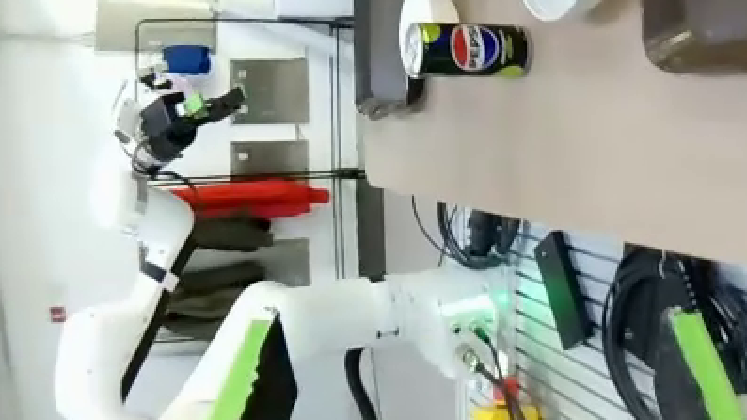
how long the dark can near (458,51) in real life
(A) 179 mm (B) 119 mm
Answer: B
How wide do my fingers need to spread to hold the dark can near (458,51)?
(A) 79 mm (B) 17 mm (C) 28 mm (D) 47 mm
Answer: D
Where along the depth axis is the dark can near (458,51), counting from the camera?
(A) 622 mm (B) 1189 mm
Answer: A
